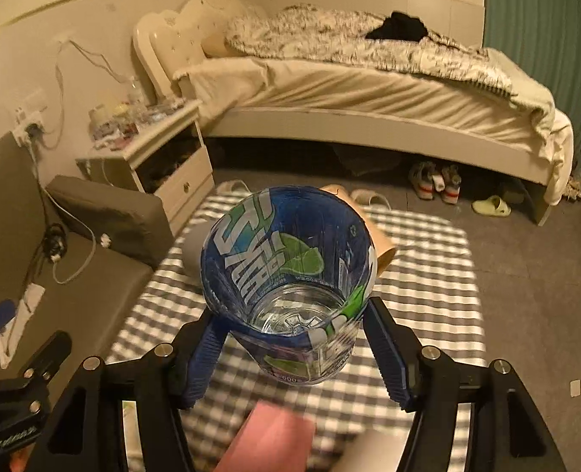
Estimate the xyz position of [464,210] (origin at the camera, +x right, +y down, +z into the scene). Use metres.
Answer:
(0.834, -0.118, 1.061)

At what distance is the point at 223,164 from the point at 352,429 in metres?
1.462

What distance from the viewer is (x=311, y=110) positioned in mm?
984

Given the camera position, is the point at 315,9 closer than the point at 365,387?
No

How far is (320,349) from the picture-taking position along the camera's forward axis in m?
0.086

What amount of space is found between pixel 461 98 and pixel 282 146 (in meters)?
1.039

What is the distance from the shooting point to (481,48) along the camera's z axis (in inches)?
42.50

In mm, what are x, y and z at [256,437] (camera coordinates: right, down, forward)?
(-24, 138, 140)

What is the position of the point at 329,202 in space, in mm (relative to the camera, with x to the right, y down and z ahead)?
(17, -15, 115)

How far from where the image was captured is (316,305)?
0.513 feet

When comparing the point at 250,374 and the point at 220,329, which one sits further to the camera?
the point at 250,374

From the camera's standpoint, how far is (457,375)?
0.190 ft

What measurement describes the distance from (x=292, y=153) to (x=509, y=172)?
46.13 inches

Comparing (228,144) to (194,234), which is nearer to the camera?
(194,234)

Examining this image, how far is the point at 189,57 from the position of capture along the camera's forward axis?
1.106m

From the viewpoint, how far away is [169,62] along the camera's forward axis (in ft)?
3.280

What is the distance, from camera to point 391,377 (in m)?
0.073

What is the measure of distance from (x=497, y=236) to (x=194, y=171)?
4.706 feet

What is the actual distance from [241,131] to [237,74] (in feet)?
0.889

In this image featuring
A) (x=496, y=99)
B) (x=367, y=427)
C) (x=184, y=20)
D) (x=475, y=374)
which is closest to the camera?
(x=475, y=374)

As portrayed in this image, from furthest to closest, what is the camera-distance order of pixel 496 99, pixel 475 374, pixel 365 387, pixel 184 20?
pixel 184 20
pixel 496 99
pixel 365 387
pixel 475 374

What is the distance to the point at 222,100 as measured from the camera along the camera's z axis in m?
1.050

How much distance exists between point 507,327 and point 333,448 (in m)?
0.885
